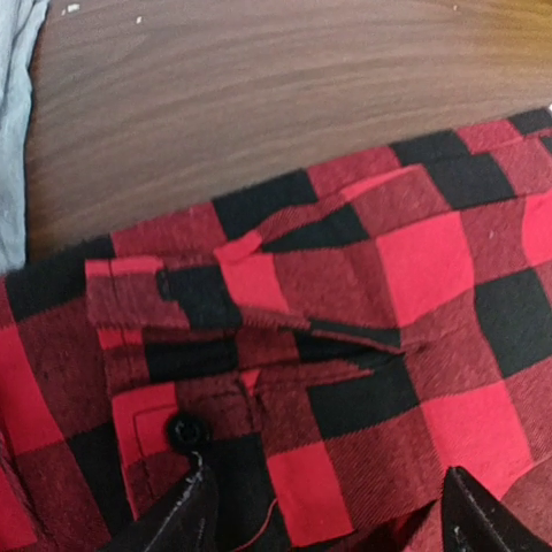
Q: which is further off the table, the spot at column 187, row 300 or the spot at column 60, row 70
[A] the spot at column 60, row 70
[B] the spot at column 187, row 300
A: [B]
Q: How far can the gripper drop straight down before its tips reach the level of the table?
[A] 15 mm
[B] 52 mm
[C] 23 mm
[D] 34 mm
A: [D]
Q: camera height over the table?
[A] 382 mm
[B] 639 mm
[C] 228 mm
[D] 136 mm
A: [D]
